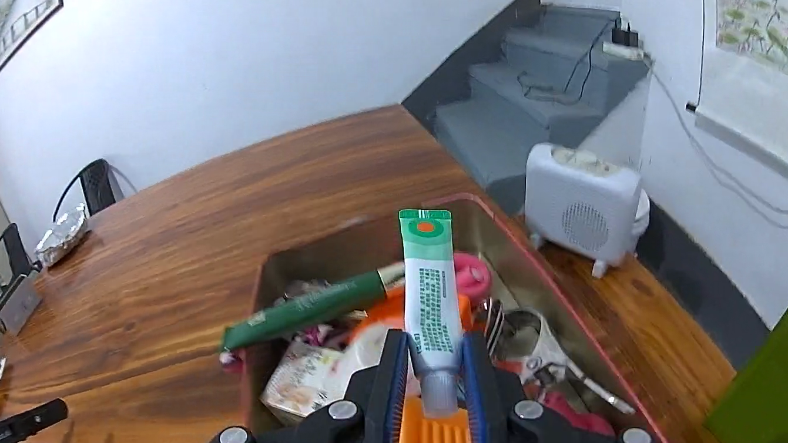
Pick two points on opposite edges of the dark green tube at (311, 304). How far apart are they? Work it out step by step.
Actual size ≈ 2.1 cm
Endpoints: (306, 290), (318, 324)
Apparent size = √((318 − 306)² + (324 − 290)²) = 36 px
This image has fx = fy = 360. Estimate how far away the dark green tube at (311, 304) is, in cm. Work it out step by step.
Depth = focal length × actual size ÷ apparent size = 360 × 2.1 ÷ 36 = 21.0 cm
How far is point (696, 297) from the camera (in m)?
0.995
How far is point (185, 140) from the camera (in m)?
1.628
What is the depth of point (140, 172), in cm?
163.6
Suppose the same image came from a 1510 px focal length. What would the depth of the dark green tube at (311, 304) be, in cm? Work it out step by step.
Depth = focal length × actual size ÷ apparent size = 1510 × 2.1 ÷ 36 = 88.1 cm
